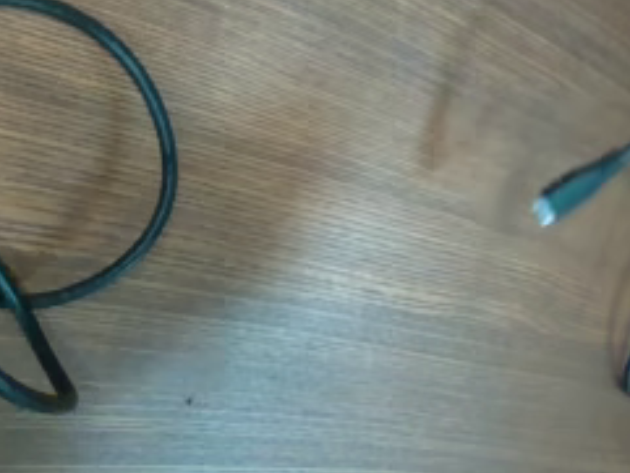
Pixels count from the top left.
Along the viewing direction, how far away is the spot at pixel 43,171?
28.4 cm
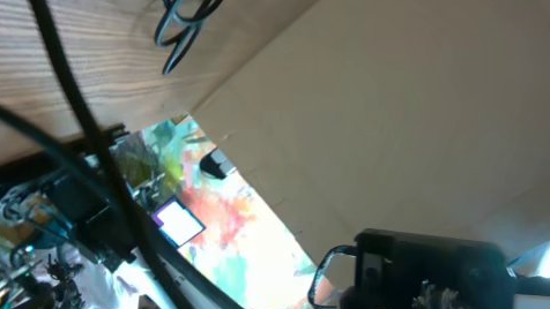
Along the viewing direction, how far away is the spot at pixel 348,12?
86.5 cm
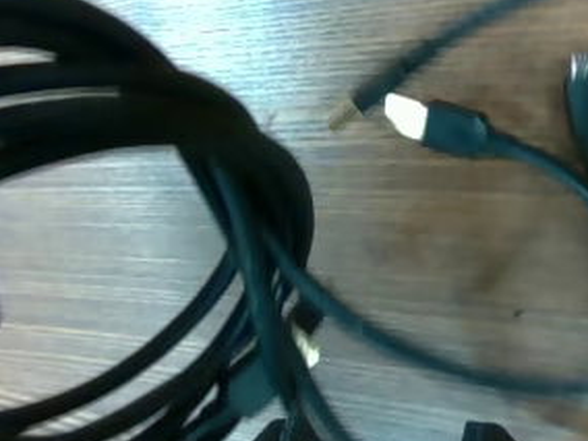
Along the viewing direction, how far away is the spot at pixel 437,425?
23.6 cm
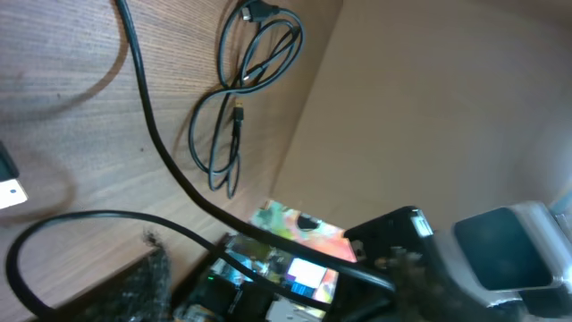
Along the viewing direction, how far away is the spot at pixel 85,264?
24.7 cm
